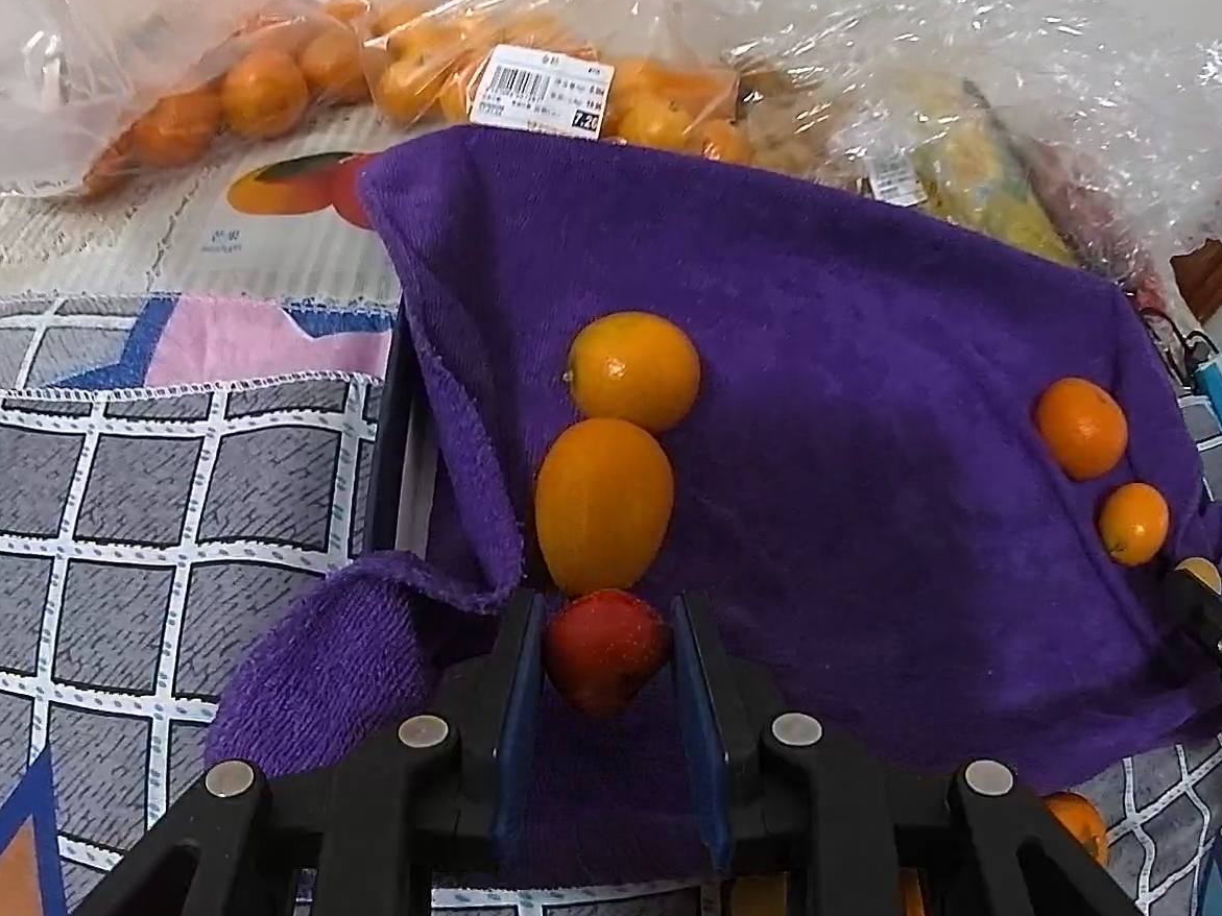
- Is the purple towel nearer to the camera than the red fruit at pixel (x=607, y=642), or the other way round?
- In this photo, of the red fruit at pixel (x=607, y=642) and the purple towel, the one closer to the camera is the red fruit.
- width check, the red fruit at pixel (x=607, y=642) vs 0.5 inches: is it wider
Return a boolean.
- True
- I'm trying to figure out if the oval orange fruit at pixel (x=602, y=481) or the rounder orange at pixel (x=1077, y=415) is closer to the camera. Which?
- In the comparison between the oval orange fruit at pixel (x=602, y=481) and the rounder orange at pixel (x=1077, y=415), the closer to the camera is the oval orange fruit.
